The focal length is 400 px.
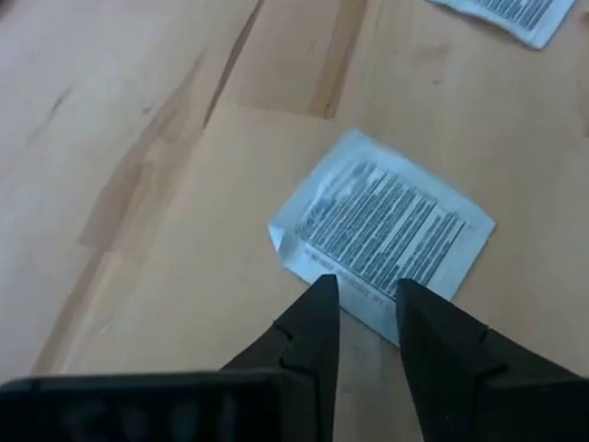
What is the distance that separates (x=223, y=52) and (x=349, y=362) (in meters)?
0.12

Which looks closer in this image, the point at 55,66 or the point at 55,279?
the point at 55,279

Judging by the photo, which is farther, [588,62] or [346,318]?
[588,62]

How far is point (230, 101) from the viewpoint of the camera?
14.6cm

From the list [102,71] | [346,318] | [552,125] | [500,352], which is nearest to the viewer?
[500,352]

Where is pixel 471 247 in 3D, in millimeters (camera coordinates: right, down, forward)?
(53, 8, 114)

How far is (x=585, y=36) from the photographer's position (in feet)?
0.49

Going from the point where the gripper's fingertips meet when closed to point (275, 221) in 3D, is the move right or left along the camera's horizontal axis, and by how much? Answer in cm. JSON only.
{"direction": "left", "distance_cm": 2.7}

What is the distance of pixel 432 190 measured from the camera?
123 millimetres

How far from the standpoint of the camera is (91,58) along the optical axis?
0.16 metres

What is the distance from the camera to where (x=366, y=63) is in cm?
15.0

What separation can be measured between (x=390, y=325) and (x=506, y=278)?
0.04 metres

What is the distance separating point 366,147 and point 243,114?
0.04 m

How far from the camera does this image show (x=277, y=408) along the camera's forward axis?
3.7 centimetres

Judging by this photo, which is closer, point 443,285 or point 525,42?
point 443,285

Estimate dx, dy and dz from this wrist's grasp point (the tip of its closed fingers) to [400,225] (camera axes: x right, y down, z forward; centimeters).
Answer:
(1.1, -1.9, 1.1)

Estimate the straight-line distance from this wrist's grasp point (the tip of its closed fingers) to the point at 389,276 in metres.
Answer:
0.008

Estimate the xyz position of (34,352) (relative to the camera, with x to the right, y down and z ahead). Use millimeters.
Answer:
(-68, 35, 111)

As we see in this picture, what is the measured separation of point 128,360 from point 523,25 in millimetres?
185

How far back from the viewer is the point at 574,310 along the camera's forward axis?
10.3 centimetres

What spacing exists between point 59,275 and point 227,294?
1.94 inches

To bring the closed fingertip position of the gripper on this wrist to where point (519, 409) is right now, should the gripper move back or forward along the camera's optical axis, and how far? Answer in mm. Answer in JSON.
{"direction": "back", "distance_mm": 62}

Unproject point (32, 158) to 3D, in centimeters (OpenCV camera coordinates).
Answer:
(-8.6, -2.1, 14.0)

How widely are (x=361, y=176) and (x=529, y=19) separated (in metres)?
0.10

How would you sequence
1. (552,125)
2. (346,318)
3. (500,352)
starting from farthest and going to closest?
(552,125)
(346,318)
(500,352)

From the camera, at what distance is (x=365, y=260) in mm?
115

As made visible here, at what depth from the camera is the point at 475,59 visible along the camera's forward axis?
0.15 metres
